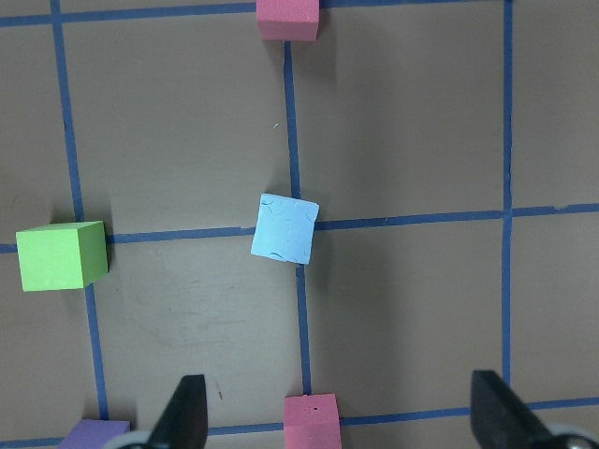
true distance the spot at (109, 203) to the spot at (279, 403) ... 30.3 cm
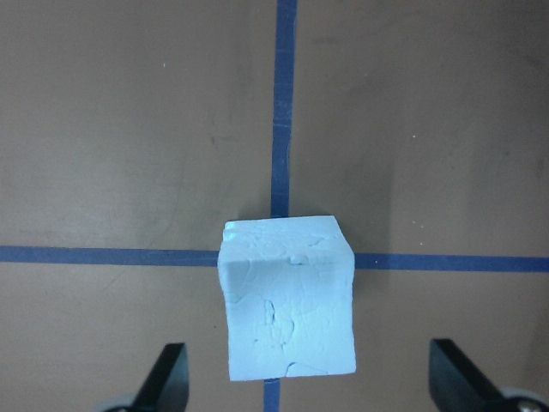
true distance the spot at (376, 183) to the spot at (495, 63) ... 8.6 cm
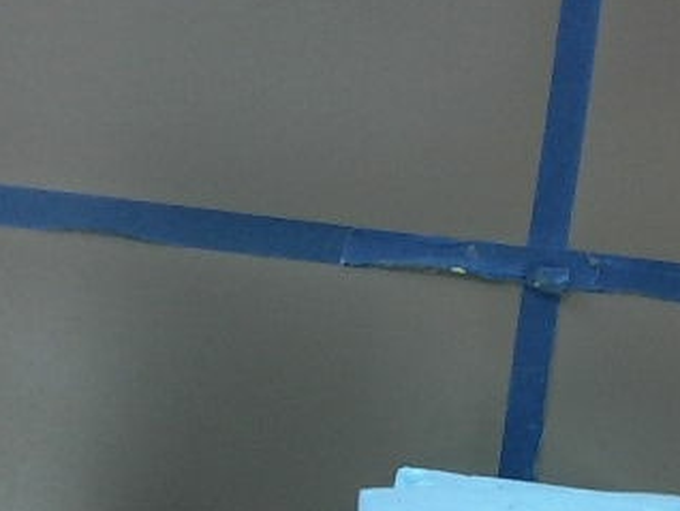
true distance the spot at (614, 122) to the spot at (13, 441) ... 16.7 cm
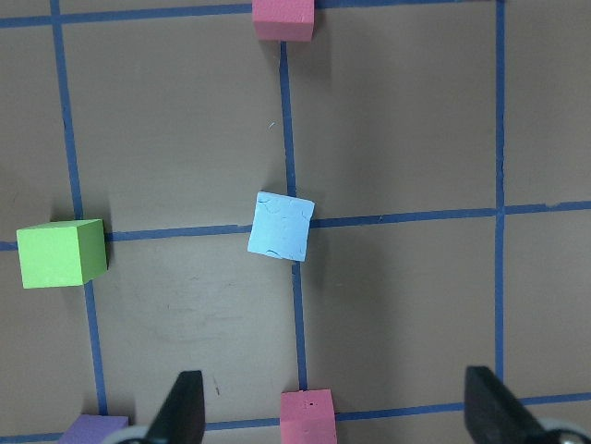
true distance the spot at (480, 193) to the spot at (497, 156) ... 4.6 cm
